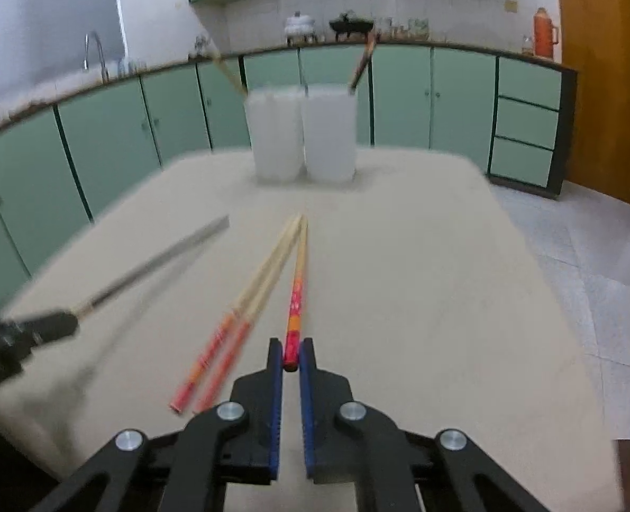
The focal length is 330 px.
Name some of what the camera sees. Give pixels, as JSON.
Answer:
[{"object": "wooden chopstick", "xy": [299, 273]}]

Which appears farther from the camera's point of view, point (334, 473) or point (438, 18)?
point (438, 18)

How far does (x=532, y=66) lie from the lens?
3.922 feet

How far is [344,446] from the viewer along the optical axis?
0.069m

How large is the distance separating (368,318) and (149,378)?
16.5cm

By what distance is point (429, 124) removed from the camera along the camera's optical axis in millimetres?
1696

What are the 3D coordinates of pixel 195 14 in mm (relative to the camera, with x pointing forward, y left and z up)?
(2029, 942, 2041)

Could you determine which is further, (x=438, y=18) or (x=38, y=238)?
(x=438, y=18)

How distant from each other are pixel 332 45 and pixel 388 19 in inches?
15.23

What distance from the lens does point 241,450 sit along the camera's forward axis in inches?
2.57

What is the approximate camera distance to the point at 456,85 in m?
1.484

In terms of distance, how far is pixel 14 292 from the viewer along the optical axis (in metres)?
0.996

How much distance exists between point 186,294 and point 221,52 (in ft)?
9.575

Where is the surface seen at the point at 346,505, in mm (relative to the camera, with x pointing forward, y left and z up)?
(127, -18, -124)

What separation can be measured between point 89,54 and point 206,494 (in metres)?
2.395

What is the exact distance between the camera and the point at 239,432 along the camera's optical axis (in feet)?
0.232

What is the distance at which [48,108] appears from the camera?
3.195 feet

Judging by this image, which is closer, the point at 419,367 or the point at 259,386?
the point at 259,386
